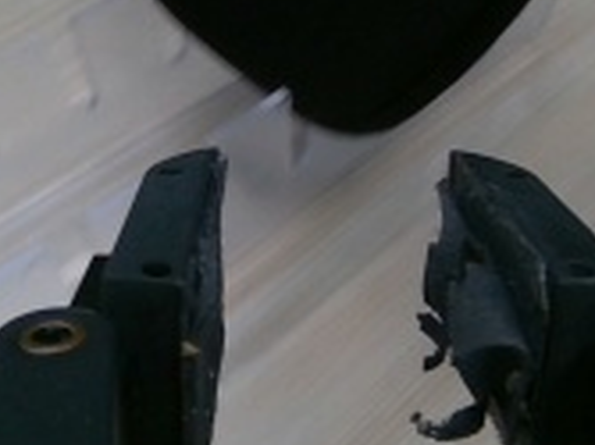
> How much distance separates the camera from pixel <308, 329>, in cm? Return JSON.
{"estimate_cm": 25.4}
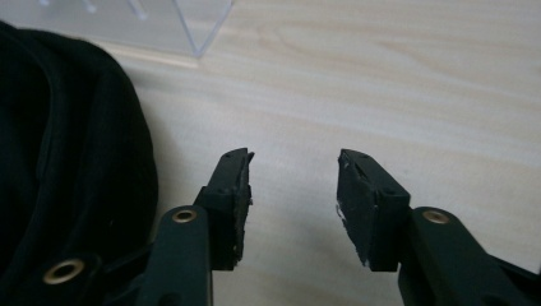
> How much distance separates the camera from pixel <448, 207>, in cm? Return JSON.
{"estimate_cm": 12.4}
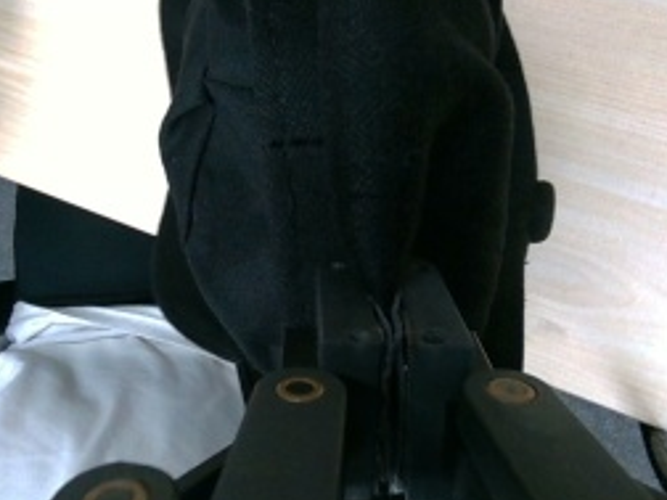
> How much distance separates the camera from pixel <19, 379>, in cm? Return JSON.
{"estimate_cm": 41.0}
